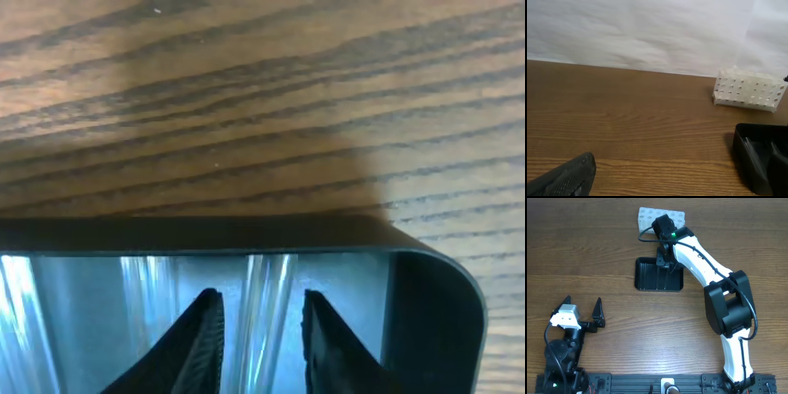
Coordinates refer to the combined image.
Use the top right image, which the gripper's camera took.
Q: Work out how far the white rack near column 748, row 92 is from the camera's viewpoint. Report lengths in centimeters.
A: The camera is 48.6 centimeters from the white rack near column 748, row 92.
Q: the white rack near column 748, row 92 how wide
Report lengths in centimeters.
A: About 10.0 centimeters.
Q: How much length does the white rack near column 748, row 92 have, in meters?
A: Probably 0.193 meters.
